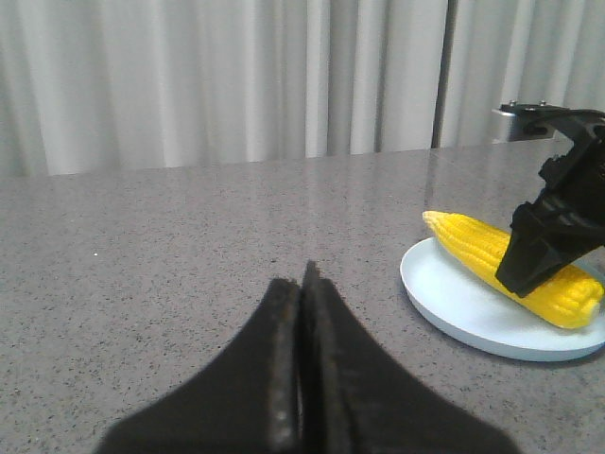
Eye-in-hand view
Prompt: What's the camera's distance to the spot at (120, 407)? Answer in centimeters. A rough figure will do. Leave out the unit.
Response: 31

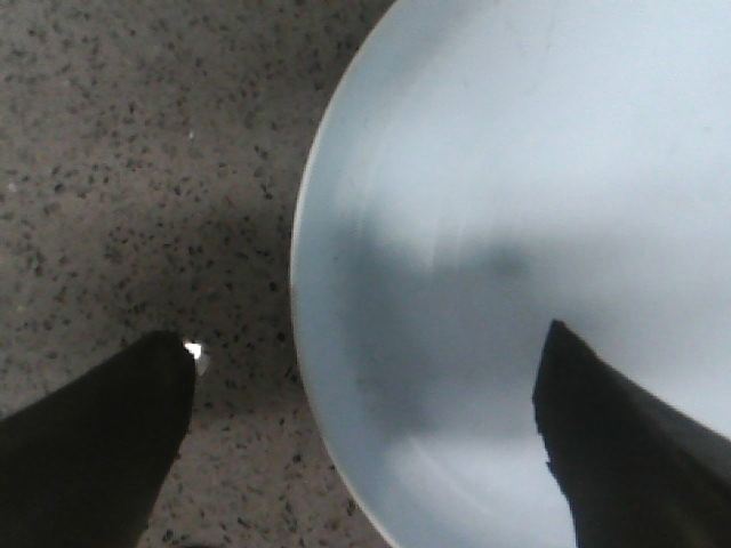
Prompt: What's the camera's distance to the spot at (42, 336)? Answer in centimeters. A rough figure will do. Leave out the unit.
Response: 15

